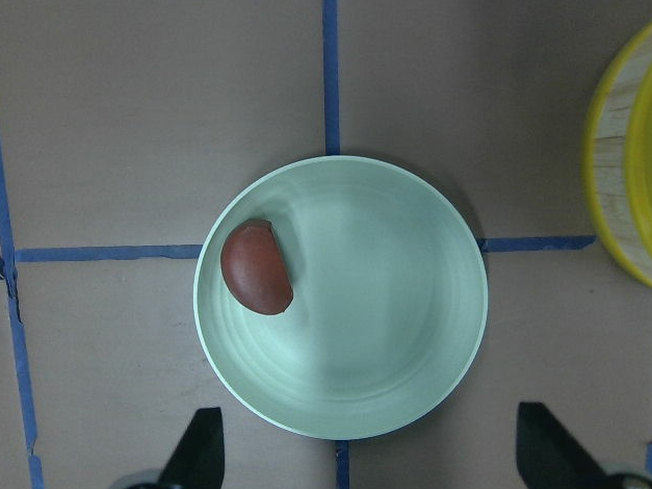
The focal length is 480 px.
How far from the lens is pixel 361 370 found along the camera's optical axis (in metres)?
0.357

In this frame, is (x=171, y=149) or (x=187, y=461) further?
(x=171, y=149)

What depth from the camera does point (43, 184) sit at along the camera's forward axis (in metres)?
0.342

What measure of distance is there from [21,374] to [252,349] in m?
0.178

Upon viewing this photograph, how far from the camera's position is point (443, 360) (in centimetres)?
34.4

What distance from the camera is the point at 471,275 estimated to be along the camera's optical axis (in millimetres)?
329

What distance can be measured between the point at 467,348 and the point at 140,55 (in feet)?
0.986

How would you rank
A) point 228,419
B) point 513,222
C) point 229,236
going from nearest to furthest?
point 229,236 < point 513,222 < point 228,419

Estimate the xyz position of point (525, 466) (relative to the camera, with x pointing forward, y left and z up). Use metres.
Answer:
(0.141, -0.059, -0.066)

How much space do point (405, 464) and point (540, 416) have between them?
26.8 centimetres

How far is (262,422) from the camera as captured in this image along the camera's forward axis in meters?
0.369

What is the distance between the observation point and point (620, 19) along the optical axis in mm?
321

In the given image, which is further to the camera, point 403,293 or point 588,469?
point 403,293

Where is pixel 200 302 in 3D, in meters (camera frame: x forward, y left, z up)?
(0.330, 0.086, -0.039)

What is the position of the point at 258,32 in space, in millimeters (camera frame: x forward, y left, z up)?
(325, 45, 142)

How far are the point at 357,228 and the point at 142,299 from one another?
16.5cm

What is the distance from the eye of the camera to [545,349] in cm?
35.7

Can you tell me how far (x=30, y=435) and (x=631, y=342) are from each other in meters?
0.462

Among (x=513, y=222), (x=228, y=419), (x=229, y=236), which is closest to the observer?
(x=229, y=236)

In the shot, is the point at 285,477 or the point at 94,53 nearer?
the point at 94,53

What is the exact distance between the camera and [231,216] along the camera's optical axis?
0.323 m

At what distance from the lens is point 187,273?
351 mm

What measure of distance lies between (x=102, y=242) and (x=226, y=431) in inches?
6.65
